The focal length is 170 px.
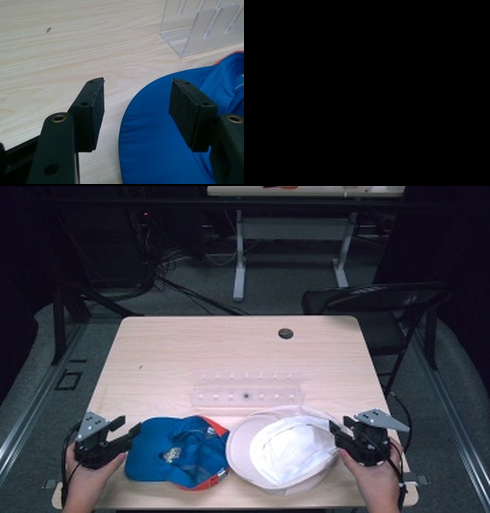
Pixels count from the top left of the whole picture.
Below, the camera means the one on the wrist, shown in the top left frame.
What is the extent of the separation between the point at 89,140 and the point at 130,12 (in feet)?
0.968

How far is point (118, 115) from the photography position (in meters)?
0.181

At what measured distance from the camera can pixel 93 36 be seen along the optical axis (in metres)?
0.266

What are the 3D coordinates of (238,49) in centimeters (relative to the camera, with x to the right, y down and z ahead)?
(18.6, -6.7, 25.6)

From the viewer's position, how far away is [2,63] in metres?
0.222

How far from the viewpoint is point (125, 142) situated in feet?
0.502

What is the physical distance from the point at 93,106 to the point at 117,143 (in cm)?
9.3

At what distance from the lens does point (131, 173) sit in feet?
0.464

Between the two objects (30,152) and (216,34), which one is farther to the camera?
(216,34)

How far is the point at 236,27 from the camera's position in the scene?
23.0cm

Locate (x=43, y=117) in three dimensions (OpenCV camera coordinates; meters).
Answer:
(-0.082, 0.027, 0.176)

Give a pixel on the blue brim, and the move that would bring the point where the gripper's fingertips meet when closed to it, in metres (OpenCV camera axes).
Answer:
[148, 130], offset (0.013, 0.035, 0.048)

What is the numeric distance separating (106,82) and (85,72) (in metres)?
0.032

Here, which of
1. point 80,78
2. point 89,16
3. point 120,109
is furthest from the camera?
point 89,16

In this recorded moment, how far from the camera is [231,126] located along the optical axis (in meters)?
0.065

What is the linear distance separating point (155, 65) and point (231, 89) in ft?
0.328

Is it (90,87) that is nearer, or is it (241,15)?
(90,87)

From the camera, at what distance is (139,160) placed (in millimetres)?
147
